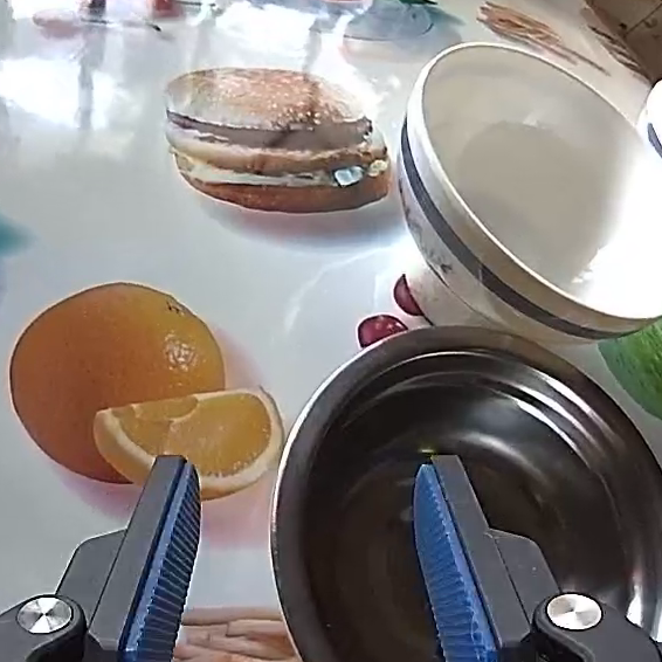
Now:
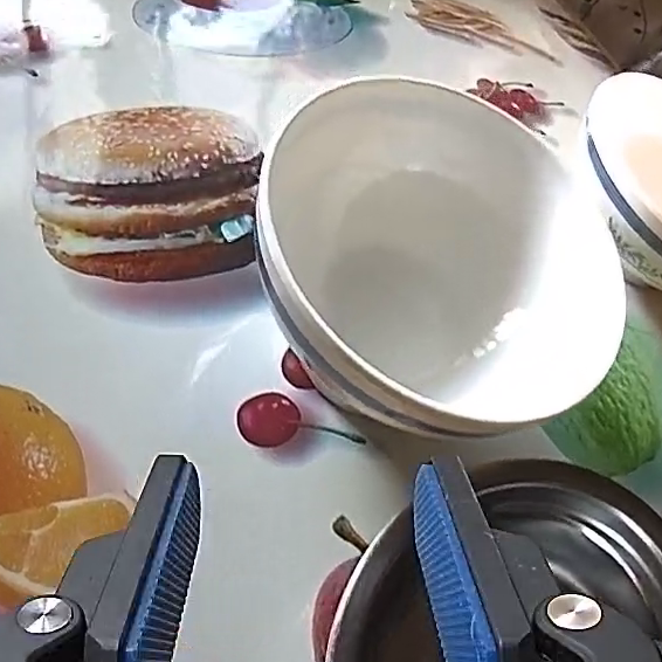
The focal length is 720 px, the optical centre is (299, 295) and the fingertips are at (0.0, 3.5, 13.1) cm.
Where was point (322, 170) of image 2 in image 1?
[440, 120]
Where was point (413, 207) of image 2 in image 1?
[514, 158]
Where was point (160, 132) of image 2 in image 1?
[276, 90]
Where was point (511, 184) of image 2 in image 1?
[598, 143]
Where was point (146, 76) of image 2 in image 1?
[255, 44]
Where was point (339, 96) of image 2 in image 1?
[456, 57]
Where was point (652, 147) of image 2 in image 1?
out of view
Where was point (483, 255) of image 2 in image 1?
[572, 205]
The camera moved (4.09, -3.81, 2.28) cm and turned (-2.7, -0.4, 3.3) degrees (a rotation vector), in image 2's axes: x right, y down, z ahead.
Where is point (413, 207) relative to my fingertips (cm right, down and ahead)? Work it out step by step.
Match in image 1: (514, 158)
Lens distortion: too large to triangulate
Depth ~ 21.8 cm
Right of the camera = (x - centre x) * depth / focal length = (413 - 299) * 21.8 / 720 = 3.5 cm
Down from the camera = (y - centre y) * depth / focal length = (207 - 295) * 21.8 / 720 = -2.7 cm
From the fingertips = (right, down, depth) - fingertips = (3.5, -2.7, 21.8) - (0.0, 3.5, 13.1) = (3.5, -6.2, 8.7) cm
Would the fingertips close on that exact spot? no
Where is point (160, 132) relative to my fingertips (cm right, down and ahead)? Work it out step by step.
Match in image 1: (276, 90)
Lens distortion: small
With the camera's turn undone = (276, 90) rotated by (2.7, 0.4, -3.3) degrees = (268, 54)
Parallax in x = 268 - 160 = 108 px
Pixels from centre = 268 - 299 = -31 px
Depth = (focal length * move right - pixels from centre * move ahead) / parallax = (720 * 4.09 - (-31) * 2.28) / 108 = (2944.8 - (-70.68)) / 108 = 3015.48 / 108 = 27.9 cm
Right of the camera ~ -5.6 cm
Down from the camera ~ -6.5 cm
From the fingertips = (right, down, depth) - fingertips = (-5.6, -6.5, 27.9) - (0.0, 3.5, 13.1) = (-5.6, -10.0, 14.8) cm
Would the fingertips close on that exact spot? no
